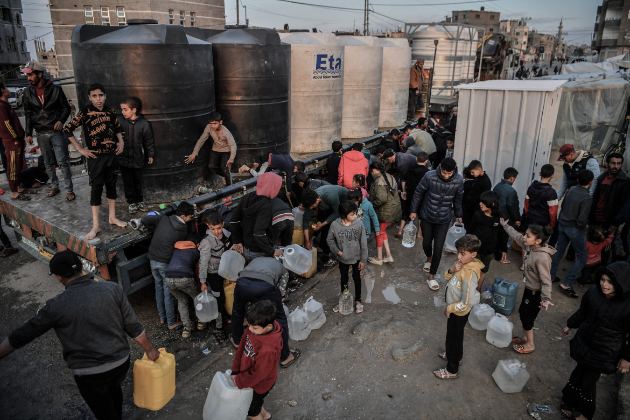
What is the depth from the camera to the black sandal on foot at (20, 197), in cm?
571.5
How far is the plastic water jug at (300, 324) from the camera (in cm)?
464.8
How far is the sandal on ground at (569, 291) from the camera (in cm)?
553.1
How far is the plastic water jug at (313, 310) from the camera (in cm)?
484.8
